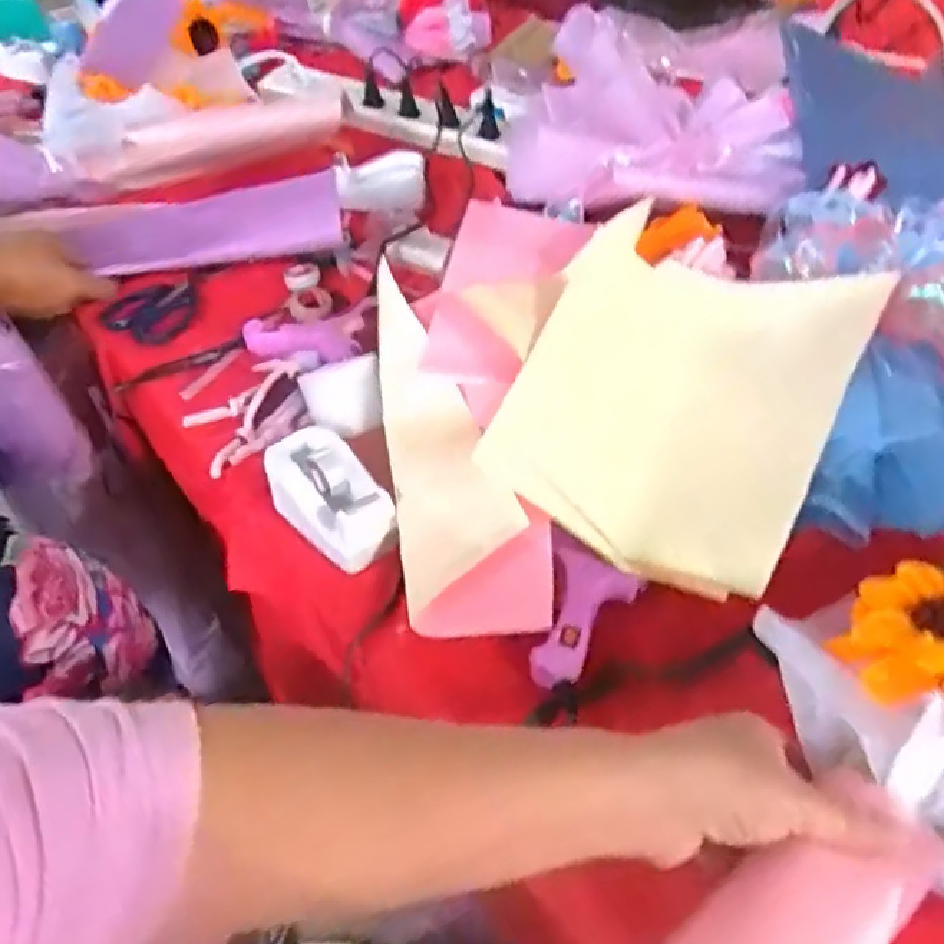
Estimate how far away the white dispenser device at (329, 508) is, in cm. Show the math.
Opposite edges: (281, 439), (379, 556)
True span ≈ 10.2 cm
Span in pixels = √((379 - 281)² + (556 - 439)²) = 153 px
Focal length ≈ 880 px
Distance = focal length × true span / span in pixels = 880 × 10.2 / 153 = 58.7 cm
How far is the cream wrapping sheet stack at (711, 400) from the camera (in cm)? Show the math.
Opposite edges: (851, 276), (711, 599)
True span ≈ 24.0 cm
Span in pixels = √((851 - 711)² + (599 - 276)²) = 352 px
Distance = focal length × true span / span in pixels = 880 × 24.0 / 352 = 60.0 cm
